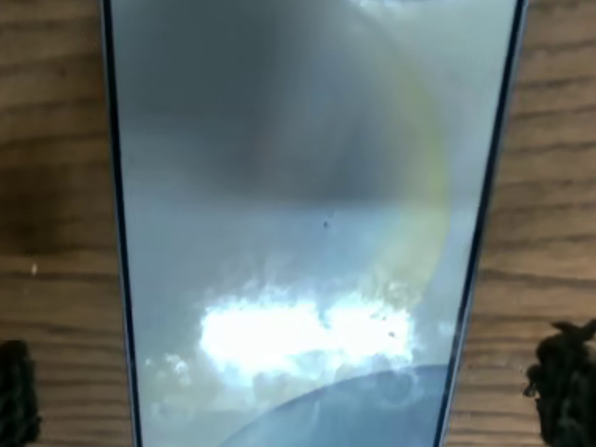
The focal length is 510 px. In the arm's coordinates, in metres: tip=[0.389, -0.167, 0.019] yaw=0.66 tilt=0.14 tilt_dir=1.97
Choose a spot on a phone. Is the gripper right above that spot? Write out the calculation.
Phone: at (314, 22)
Going straight down, the gripper lands at: (265, 319)
Gap right in the picture ≈ 0.009 m
Gap up in the picture ≈ 0.062 m
Picture right, in the arm's axes = (cos(yaw), sin(yaw)) = (cos(0.66), sin(0.66)) = (0.790, 0.613)
Picture up, in the arm's axes = (-sin(yaw), cos(yaw)) = (-0.613, 0.790)
Move = gap right * picture right + gap up * picture up = 0.009 * (0.790, 0.613) + 0.062 * (-0.613, 0.790) = (-0.031, 0.054) m
New position = tip + move = (0.389, -0.167) + (-0.031, 0.054) = (0.358, -0.113) m
Distance to move = sqrt((-0.031)^2 + 0.054^2) = 0.062 m
Lined up (within 0.02 m)? 0.062 >= 0.02, so no
